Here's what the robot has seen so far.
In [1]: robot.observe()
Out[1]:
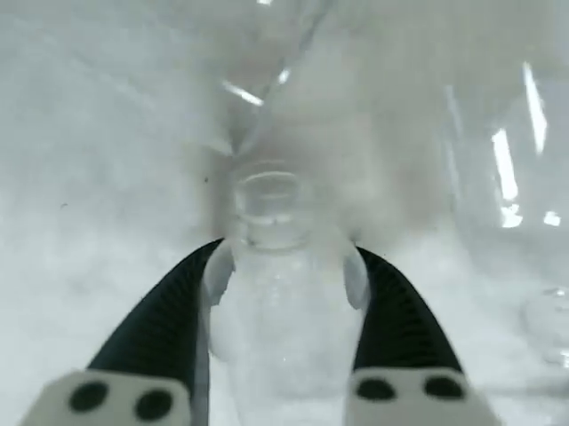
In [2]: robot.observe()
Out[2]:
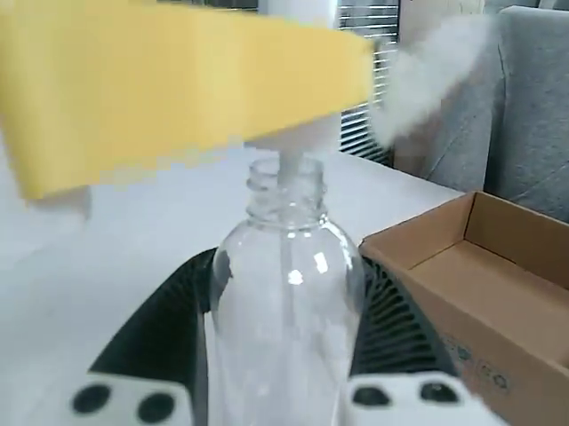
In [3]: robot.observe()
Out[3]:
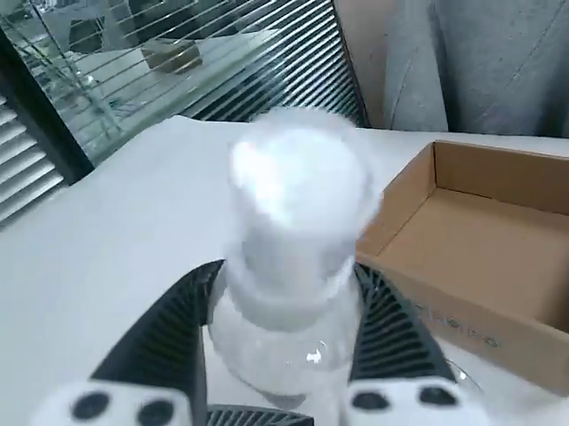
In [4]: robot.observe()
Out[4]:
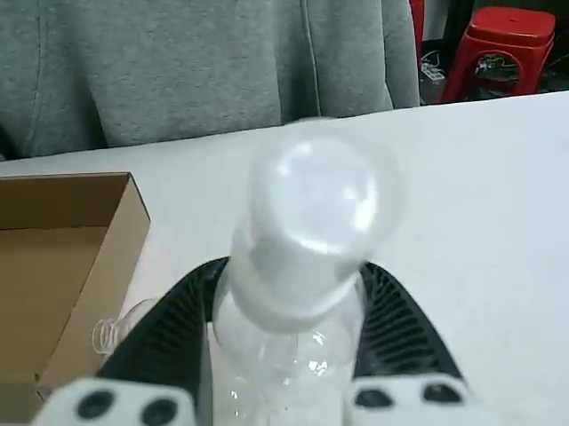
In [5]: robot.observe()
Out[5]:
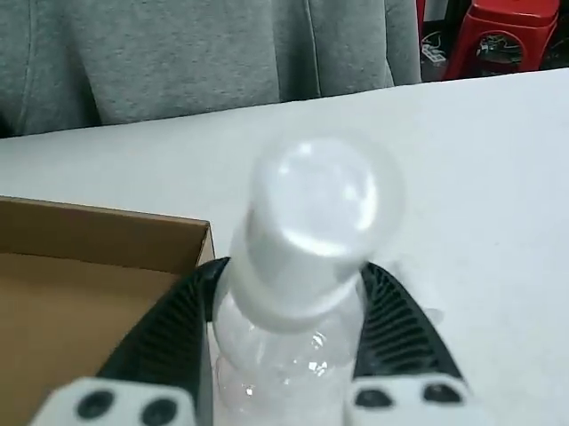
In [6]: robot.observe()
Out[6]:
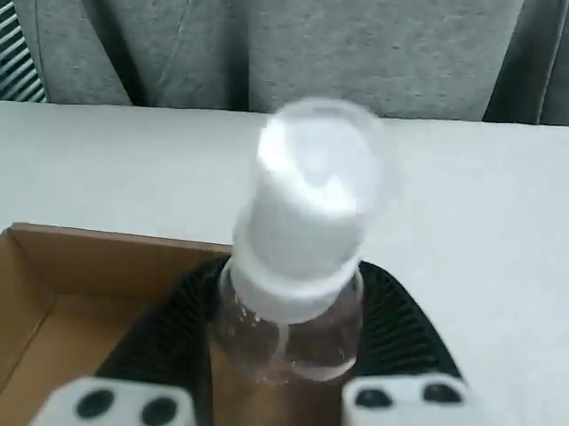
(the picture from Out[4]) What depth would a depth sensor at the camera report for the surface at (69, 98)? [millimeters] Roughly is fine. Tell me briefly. It's about 404 mm away.
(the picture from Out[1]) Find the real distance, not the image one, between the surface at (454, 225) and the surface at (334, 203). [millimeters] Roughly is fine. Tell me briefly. Just about 42 mm.
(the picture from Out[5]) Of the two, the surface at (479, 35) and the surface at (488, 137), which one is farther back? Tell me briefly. That's the surface at (479, 35).
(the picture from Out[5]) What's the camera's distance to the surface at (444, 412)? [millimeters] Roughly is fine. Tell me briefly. That's 72 mm.
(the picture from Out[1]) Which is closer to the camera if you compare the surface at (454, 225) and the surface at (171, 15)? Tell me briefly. Closer: the surface at (171, 15)
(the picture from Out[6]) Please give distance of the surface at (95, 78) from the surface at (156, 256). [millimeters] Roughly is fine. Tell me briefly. Just about 257 mm.
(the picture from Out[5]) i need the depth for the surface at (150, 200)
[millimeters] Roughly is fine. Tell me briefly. The surface at (150, 200) sits about 335 mm away.
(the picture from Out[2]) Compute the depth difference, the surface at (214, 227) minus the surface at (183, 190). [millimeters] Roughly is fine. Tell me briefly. Around -72 mm, I think.
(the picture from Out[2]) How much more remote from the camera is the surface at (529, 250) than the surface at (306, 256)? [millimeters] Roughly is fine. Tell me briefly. Around 272 mm deeper.
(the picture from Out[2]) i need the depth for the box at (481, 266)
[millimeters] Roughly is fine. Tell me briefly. 391 mm or so.
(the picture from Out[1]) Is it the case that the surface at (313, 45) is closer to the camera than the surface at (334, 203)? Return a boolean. true
